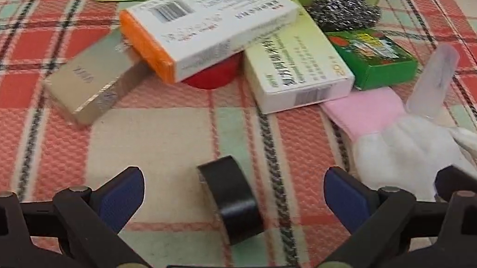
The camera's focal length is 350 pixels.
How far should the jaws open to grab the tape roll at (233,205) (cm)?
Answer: 2.0 centimeters
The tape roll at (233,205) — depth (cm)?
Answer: 15.9 centimeters
